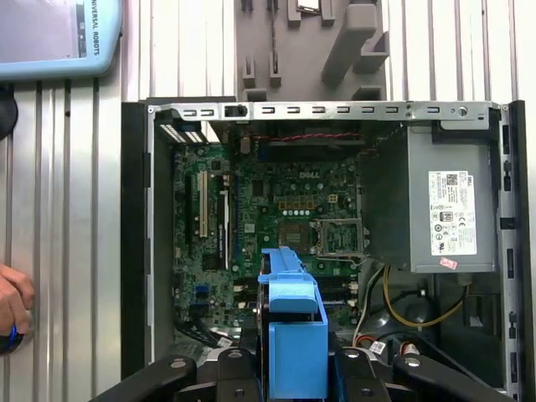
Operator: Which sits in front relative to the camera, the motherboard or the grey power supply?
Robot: It looks like the grey power supply is nearer.
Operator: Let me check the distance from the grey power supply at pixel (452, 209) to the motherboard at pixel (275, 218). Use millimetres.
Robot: Estimated: 211 millimeters.
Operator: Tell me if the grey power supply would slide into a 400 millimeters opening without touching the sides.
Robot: Yep.
